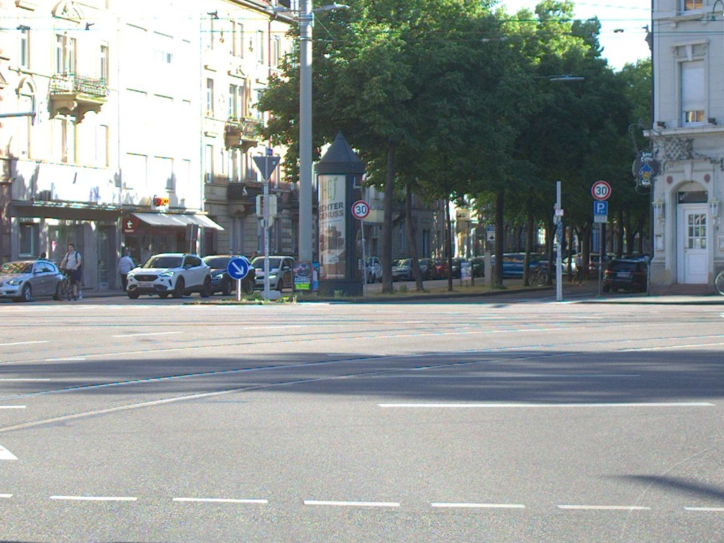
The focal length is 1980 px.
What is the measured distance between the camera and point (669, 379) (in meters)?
20.0

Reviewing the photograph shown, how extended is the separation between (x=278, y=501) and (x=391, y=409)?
577 cm

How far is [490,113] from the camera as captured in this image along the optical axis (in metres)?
69.0

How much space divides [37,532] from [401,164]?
66414 millimetres

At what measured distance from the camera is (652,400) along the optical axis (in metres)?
18.0

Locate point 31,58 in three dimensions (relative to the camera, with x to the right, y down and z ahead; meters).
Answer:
(-12.85, -8.23, 76.55)

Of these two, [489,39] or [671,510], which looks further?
[489,39]

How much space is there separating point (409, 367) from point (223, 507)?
36.0 ft

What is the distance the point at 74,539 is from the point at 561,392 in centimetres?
959

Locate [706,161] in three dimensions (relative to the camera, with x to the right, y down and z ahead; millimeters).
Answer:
(10212, -3230, 58824)

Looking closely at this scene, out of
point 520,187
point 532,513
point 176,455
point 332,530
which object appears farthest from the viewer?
point 520,187

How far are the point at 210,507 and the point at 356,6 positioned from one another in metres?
51.4

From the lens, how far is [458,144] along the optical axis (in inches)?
2861

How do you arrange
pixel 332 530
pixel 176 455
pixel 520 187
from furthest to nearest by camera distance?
1. pixel 520 187
2. pixel 176 455
3. pixel 332 530

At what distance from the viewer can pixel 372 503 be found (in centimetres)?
1110

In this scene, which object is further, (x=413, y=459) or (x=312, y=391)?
(x=312, y=391)

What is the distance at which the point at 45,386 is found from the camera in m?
18.7

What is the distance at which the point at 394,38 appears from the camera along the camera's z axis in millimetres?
65993

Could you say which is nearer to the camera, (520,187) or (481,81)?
(481,81)

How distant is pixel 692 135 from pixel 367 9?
13461 mm

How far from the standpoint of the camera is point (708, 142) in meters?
59.0

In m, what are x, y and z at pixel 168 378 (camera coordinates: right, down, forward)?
(-1.94, 1.06, 19.78)

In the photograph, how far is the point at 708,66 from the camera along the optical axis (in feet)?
194
